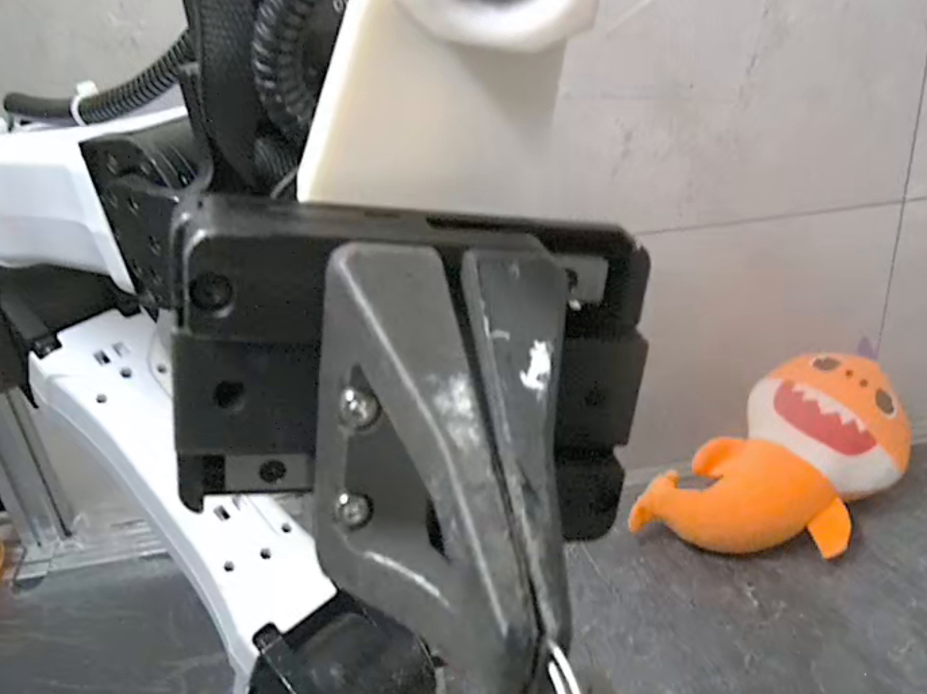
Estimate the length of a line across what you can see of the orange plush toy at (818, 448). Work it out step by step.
True span ≈ 18.1 cm
Opposite edges: (712, 551), (887, 384)
Span in the image = √((887 - 712)² + (551 - 384)²) = 242 px
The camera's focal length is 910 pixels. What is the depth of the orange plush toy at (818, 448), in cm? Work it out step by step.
Depth = focal length × true span / span in the image = 910 × 18.1 / 242 = 68.1 cm
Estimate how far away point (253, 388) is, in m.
0.188
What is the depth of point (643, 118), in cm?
69.0
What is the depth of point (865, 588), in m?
0.658
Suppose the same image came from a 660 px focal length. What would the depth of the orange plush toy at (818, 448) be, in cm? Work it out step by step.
Depth = focal length × true span / span in the image = 660 × 18.1 / 242 = 49.4 cm
